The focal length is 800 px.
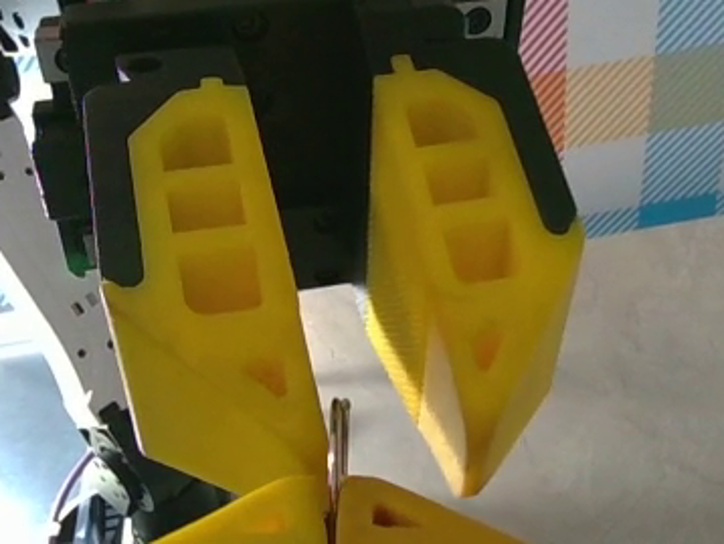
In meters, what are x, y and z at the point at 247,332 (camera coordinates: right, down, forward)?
(-0.015, 0.008, 0.104)

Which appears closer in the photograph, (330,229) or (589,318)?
(330,229)

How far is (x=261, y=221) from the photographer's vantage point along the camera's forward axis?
4.45 inches

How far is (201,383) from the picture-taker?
0.330 ft

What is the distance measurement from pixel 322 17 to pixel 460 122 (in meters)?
0.034

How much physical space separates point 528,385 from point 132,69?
84mm

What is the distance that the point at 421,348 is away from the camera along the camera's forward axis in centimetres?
12.2

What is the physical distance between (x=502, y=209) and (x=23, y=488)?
0.625 meters

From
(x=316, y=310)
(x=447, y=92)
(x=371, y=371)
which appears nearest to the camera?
(x=447, y=92)

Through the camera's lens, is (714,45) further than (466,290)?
Yes

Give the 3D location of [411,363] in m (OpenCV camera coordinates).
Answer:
(0.008, 0.015, 0.131)

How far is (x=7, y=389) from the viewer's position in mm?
730

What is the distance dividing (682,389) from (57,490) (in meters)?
0.504

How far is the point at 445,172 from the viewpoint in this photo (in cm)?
12.2

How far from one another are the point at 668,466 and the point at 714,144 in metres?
0.397

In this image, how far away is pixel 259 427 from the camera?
9.9 centimetres

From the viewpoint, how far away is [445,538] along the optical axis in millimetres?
78

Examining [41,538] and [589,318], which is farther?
[589,318]

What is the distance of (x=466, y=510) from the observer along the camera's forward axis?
58.0 centimetres

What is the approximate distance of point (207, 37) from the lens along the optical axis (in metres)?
0.139

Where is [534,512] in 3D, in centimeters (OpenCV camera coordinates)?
(12.0, 16.8, 57.2)

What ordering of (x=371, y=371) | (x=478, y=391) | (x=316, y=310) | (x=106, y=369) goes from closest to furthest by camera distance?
(x=478, y=391)
(x=106, y=369)
(x=371, y=371)
(x=316, y=310)
